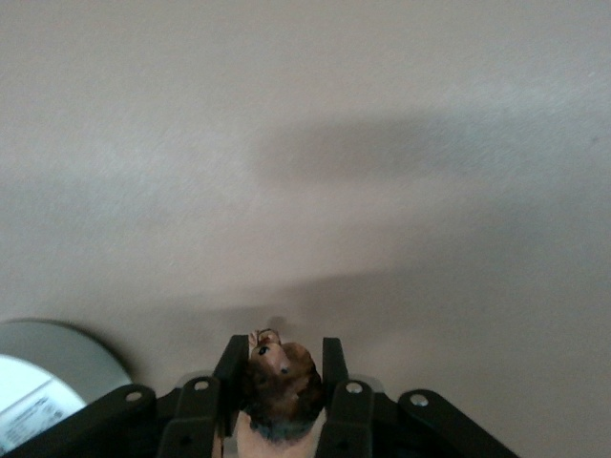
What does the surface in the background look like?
Plain, smooth and greyish-beige
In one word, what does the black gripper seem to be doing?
Grasping
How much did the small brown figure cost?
Can't tell from the photo
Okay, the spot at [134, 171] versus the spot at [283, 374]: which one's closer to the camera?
The spot at [283, 374].
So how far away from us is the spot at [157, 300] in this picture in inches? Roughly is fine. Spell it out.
Eight inches.
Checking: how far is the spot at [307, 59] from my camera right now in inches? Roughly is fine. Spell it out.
Seven inches.
